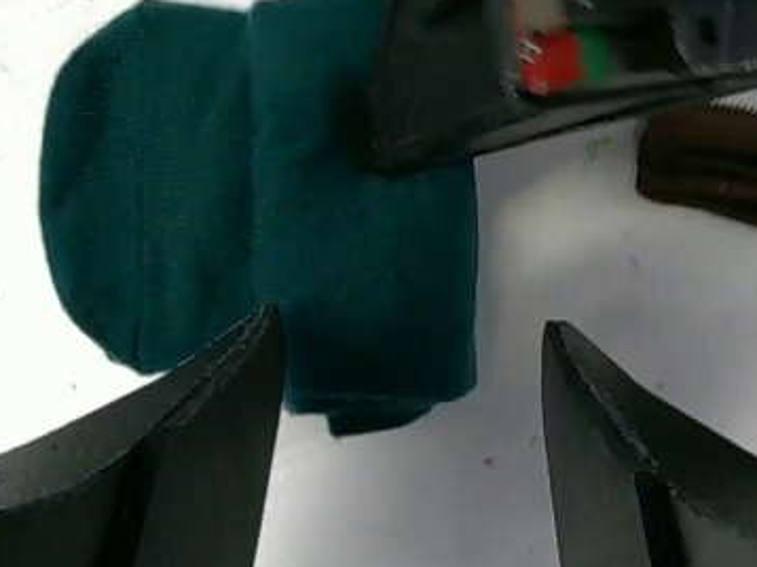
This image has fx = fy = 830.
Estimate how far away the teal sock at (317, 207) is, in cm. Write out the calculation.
Actual size ≈ 9.5 cm
Edges: (47, 249), (472, 184)
Size in pixels = √((472 - 47)² + (249 - 184)²) = 430 px
Distance = focal length × actual size / size in pixels = 830 × 9.5 / 430 = 18.3 cm
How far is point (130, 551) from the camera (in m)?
0.079
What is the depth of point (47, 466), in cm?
8.1
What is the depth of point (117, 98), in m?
0.185
